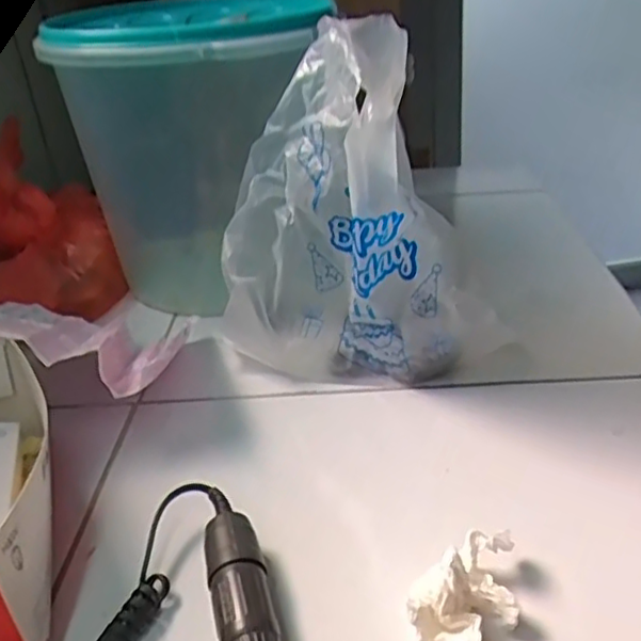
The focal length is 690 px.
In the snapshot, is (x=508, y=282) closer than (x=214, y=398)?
No

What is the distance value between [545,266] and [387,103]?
1.879 feet

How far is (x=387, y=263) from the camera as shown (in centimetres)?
45.9

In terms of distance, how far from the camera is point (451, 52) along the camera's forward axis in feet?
5.886

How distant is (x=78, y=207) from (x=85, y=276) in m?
0.082

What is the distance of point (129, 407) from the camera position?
50.5cm

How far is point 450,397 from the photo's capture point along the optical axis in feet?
1.606

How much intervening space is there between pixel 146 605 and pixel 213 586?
3.5 cm

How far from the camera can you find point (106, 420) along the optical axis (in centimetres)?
48.6

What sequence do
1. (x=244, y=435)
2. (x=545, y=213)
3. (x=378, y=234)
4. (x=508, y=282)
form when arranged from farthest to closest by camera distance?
1. (x=508, y=282)
2. (x=545, y=213)
3. (x=244, y=435)
4. (x=378, y=234)

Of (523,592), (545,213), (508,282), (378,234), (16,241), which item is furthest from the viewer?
(508,282)

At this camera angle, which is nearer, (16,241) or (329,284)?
(329,284)

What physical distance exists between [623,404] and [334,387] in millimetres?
200

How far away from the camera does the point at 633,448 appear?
1.452 ft

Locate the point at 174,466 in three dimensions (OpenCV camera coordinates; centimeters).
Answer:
(-9.4, 9.4, 44.7)

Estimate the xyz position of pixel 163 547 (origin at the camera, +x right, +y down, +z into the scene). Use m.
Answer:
(-0.093, 0.135, 0.411)

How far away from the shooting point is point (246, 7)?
0.661m

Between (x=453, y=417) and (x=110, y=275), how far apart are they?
1.125 ft

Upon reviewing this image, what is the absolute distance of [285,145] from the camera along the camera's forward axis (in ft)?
1.618

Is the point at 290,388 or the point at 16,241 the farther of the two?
the point at 16,241

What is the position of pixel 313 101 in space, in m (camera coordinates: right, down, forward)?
(-0.005, -0.150, 0.475)

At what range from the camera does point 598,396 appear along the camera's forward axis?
0.475 metres

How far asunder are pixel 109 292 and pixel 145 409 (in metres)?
0.172
